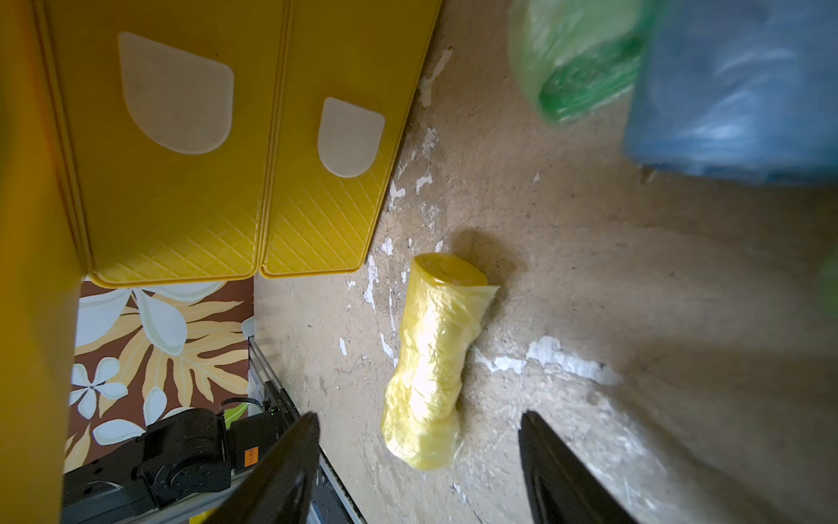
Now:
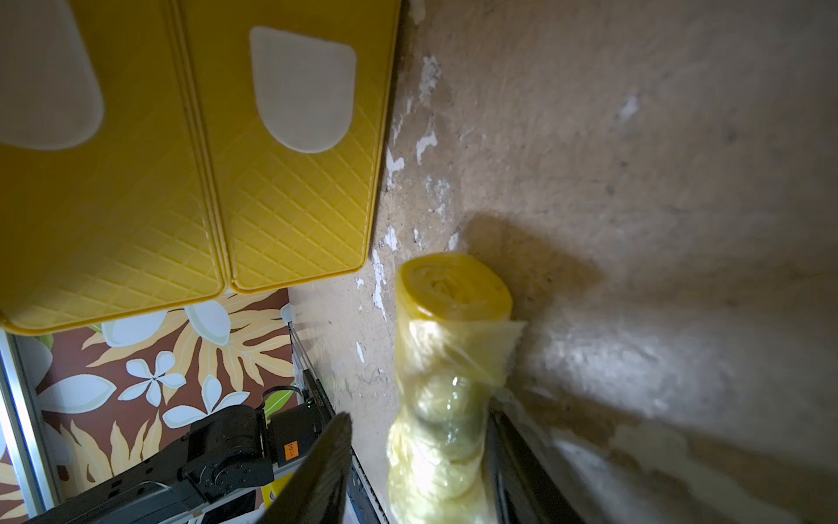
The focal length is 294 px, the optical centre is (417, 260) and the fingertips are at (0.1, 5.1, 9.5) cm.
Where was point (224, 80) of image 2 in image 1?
[300, 124]
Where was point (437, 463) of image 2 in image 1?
[433, 392]
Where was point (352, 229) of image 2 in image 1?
[357, 237]
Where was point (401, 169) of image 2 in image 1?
[402, 196]
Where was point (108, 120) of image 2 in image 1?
[226, 139]
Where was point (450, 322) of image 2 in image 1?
[456, 287]
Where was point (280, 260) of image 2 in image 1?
[301, 254]
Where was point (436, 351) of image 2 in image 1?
[445, 306]
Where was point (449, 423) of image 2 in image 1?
[444, 361]
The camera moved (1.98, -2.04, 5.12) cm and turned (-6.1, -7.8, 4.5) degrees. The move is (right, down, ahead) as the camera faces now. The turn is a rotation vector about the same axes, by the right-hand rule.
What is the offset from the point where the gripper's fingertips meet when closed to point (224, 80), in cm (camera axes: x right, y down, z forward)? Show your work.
In image 1: (300, 124)
Lens distortion: small
Corrected for the turn = (300, 124) rotated by (6.1, 7.8, -4.5) degrees = (328, 100)
Disparity in x = 328 − 224 = 104 px
Pixels from centre = 328 − 417 = -89 px
Depth = (focal length × move right − pixels from centre × move ahead) ÷ disparity = (294 × 1.98 − (-89) × 5.12) ÷ 104 = (582.12 − (-455.68)) ÷ 104 = 1037.8 ÷ 104 = 10.0 cm
Right of the camera ≈ -6.6 cm
Down from the camera ≈ -5.7 cm
From the fingertips = (right, down, depth) − fingertips = (-6.6, -5.7, 10.0) − (0.1, 5.1, 9.5) = (-6.7, -10.8, 0.5) cm
Between the fingers? no
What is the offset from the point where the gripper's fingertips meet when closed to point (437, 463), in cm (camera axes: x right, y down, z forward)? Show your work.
In image 1: (433, 392)
Lens distortion: small
Corrected for the turn = (433, 392) rotated by (6.1, 7.8, -4.5) degrees = (481, 355)
Disparity in y = 355 − 463 = -108 px
Pixels from centre = 355 − 260 = 95 px
Depth = (focal length × move down − pixels from centre × move ahead) ÷ disparity = (294 × (-2.04) − 95 × 5.12) ÷ (-108) = (-599.76 − 486.4) ÷ (-108) = -1086.16 ÷ (-108) = 10.1 cm
Right of the camera ≈ 0.7 cm
Down from the camera ≈ 6.5 cm
From the fingertips = (right, down, depth) − fingertips = (0.7, 6.5, 10.1) − (0.1, 5.1, 9.5) = (0.6, 1.4, 0.6) cm
Between the fingers? maybe
